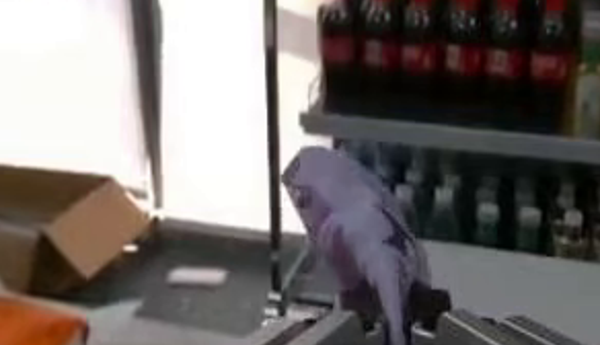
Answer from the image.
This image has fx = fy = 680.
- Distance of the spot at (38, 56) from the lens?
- 212.1 cm.
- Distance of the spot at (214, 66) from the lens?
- 196.0 cm.
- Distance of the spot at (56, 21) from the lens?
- 205.8 cm.
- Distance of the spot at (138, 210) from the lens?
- 211.9 cm.
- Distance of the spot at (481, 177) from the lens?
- 130.9 cm.
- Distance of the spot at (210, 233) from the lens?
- 218.8 cm.
